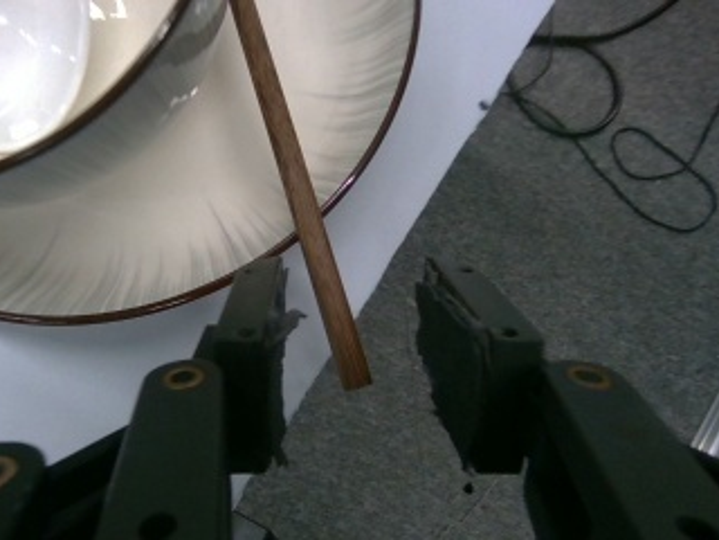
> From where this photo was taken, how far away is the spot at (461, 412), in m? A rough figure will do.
0.08 meters.
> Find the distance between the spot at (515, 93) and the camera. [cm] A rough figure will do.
About 86 centimeters from the camera.
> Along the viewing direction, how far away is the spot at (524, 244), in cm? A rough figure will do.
Somewhere near 84 centimeters.
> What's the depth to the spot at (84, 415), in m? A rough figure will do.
Approximately 0.14 meters.
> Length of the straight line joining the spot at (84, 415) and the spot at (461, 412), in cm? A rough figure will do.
About 12 centimeters, straight-line.
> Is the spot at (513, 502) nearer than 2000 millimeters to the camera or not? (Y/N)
Y.
